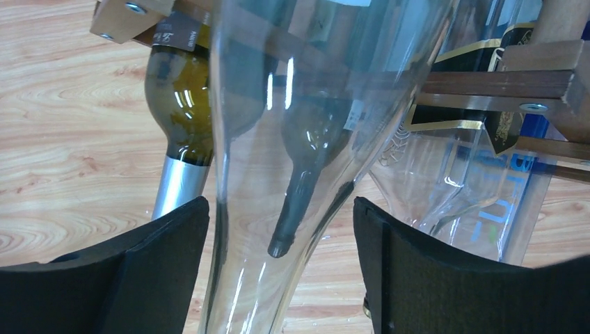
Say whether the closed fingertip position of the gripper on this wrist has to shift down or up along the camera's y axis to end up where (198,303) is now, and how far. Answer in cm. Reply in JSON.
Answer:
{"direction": "down", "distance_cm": 15.0}

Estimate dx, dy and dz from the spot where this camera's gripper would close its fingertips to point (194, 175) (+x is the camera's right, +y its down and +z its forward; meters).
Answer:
(-0.056, -0.013, 0.041)

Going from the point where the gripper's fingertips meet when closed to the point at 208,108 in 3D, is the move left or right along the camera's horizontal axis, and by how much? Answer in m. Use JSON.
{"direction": "left", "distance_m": 0.043}

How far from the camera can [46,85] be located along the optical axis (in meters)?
0.386

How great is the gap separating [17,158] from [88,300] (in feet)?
1.532

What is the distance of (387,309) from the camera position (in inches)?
3.76

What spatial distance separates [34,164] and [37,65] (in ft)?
0.425

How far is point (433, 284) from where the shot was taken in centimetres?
6.4

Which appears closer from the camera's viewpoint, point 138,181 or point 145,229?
point 145,229

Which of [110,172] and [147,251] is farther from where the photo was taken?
[110,172]

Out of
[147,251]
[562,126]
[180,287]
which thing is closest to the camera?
[147,251]

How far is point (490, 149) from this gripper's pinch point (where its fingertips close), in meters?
0.112

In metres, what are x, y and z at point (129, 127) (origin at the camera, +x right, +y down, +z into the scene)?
(-0.203, -0.047, 0.372)

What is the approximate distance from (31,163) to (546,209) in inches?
24.34

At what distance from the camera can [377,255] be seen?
0.106m

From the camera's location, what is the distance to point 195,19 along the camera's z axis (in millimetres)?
155

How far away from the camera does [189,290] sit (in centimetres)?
12.1

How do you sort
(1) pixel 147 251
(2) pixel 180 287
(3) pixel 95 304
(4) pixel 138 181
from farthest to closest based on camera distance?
(4) pixel 138 181, (2) pixel 180 287, (1) pixel 147 251, (3) pixel 95 304

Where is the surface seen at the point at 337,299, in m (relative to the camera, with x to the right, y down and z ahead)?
(0.052, 0.154, 0.342)

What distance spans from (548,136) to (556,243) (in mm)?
210

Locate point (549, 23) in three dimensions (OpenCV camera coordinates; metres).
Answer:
(0.082, -0.045, 0.095)

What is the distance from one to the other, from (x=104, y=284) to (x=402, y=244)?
77mm

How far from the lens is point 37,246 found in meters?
0.396

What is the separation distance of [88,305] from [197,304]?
343 mm

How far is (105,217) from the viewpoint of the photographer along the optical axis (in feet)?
1.248

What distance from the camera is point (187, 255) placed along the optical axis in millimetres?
117

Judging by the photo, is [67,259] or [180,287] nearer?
[67,259]
